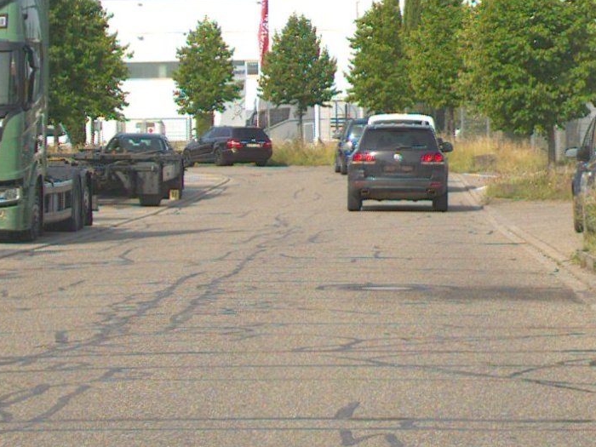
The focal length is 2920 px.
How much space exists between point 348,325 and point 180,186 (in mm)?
41278

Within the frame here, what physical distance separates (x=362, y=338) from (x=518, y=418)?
5152mm

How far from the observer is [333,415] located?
46.3ft

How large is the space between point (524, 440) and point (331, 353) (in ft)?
15.8

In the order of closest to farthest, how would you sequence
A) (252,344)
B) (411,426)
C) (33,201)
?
(411,426) → (252,344) → (33,201)

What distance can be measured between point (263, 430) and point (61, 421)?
1058 mm

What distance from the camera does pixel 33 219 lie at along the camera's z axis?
40251 millimetres

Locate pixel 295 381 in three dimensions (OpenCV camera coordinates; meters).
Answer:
(-0.01, 0.85, 15.88)

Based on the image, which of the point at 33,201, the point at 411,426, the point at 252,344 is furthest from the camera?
the point at 33,201

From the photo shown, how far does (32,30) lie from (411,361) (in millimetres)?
23732

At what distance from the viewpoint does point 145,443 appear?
42.5ft

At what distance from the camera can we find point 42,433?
13479 mm

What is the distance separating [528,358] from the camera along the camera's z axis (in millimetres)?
17493

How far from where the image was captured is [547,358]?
17.5 metres

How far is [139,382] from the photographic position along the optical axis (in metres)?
15.9

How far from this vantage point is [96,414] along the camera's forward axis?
14227 mm

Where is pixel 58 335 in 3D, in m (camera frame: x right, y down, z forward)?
(-1.61, 0.75, 19.67)

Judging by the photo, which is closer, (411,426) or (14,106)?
(411,426)

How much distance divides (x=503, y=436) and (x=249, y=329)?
695 centimetres

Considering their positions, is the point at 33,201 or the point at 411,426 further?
the point at 33,201

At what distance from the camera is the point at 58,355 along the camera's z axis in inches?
709

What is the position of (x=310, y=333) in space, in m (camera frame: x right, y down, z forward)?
(0.08, 0.72, 19.40)
